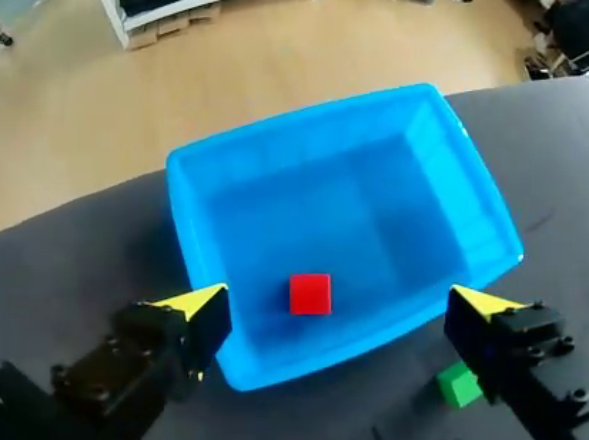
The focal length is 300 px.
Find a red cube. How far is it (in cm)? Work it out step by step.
Location: (308, 294)
Endpoints: (288, 294), (331, 294)
Size in pixels = 331 − 288 = 43 px
Physical size ≈ 3.0 cm
Distance = focal length × physical size / size in pixels = 300 × 3.0 / 43 = 20.9 cm
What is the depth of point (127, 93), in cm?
108.5
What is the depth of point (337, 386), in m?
0.205
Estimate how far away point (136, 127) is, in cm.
102.7
